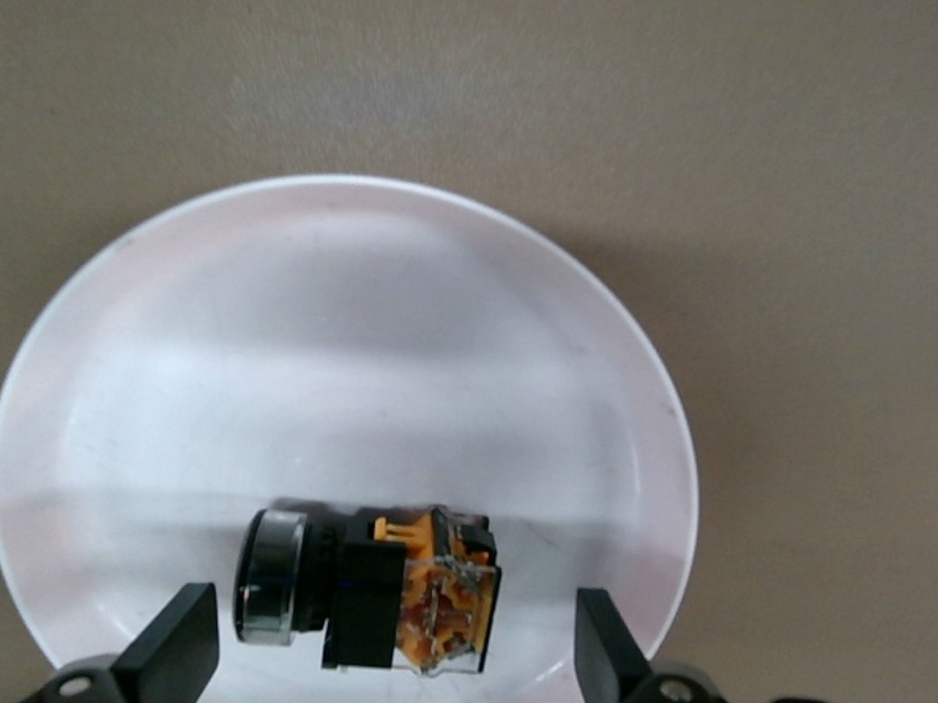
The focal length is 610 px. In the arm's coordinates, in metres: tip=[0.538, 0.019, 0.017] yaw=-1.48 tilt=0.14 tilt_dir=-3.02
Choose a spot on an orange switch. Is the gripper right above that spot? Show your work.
Orange switch: pixel (368, 591)
Spot straight below the gripper: (401, 602)
Error right in the image ≈ -0.008 m
Error up in the image ≈ 0.009 m
Image right, in the arm's axes = (cos(yaw), sin(yaw)) = (cos(-1.48), sin(-1.48)) = (0.091, -0.996)
Image up, in the arm's axes = (-sin(yaw), cos(yaw)) = (0.996, 0.091)
Move = error right × image right + error up × image up = -0.008 × (0.091, -0.996) + 0.009 × (0.996, 0.091) = (0.008, 0.009) m
Goal = tip + move = (0.538, 0.019) + (0.008, 0.009) = (0.546, 0.028) m
Distance to move = √(0.008² + 0.009²) = 0.012 m
Lined up (within 0.02 m)? 0.012 < 0.02, so yes
